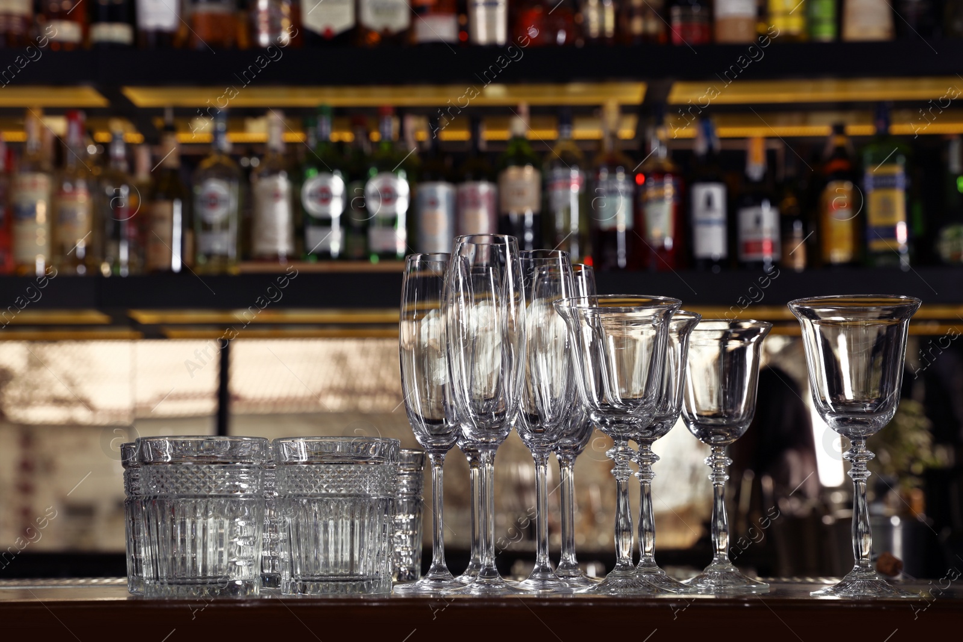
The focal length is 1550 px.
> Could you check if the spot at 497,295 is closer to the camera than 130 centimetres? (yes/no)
yes
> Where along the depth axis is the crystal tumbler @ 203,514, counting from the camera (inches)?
37.5 inches
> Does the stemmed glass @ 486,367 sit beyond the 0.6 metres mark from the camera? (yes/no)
yes
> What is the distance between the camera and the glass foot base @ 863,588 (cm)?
95.5 centimetres
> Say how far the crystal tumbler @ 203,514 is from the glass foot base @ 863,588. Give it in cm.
41.0 centimetres
